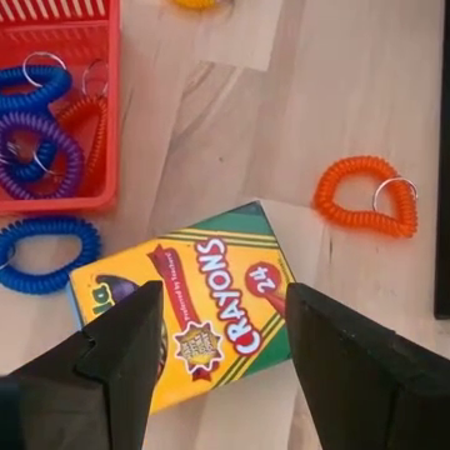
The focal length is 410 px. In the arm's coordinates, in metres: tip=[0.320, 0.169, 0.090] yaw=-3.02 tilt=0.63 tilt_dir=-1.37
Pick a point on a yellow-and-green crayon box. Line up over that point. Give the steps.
Yellow-and-green crayon box: at (198, 306)
Spot straight below the gripper: (227, 314)
Offset right in the picture ≈ -0.013 m
Offset up in the picture ≈ 0.004 m
Picture right, in the arm's axes = (cos(yaw), sin(yaw)) = (cos(-3.02), sin(-3.02)) = (-0.993, -0.121)
Picture up, in the arm's axes = (-sin(yaw), cos(yaw)) = (0.121, -0.993)
Move = offset right · picture right + offset up · picture up = -0.013 · (-0.993, -0.121) + 0.004 · (0.121, -0.993) = (0.013, -0.002) m
Target = tip + move = (0.320, 0.169) + (0.013, -0.002) = (0.333, 0.167) m
Length of the move = √(0.013² + (-0.002)²) = 0.013 m
Lined up before the move (within 0.02 m)? 0.013 < 0.02, so yes
